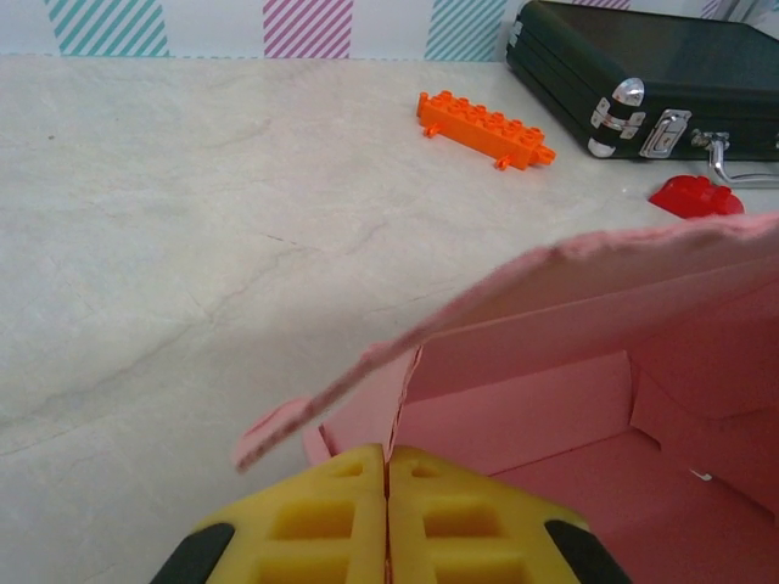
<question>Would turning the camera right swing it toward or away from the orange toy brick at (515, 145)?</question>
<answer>Toward</answer>
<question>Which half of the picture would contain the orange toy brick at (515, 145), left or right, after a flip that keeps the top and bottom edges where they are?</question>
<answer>Left</answer>
